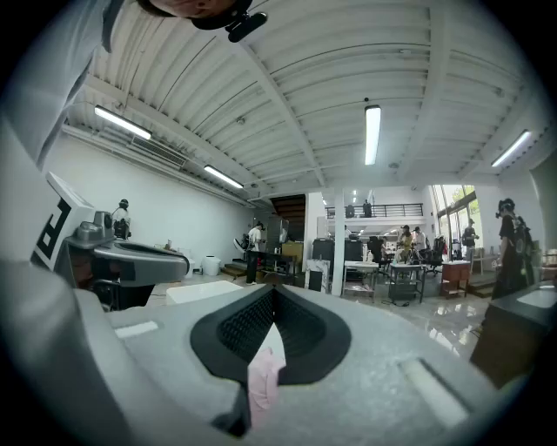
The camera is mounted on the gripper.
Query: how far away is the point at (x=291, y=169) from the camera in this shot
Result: roughly 2989 mm
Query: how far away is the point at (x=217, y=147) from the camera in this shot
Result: roughly 2308 mm
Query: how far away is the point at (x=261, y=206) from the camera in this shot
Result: roughly 5069 mm
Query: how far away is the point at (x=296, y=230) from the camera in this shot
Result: roughly 5025 mm
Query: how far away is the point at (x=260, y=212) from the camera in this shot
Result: roughly 5766 mm
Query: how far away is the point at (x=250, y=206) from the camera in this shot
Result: roughly 5079 mm
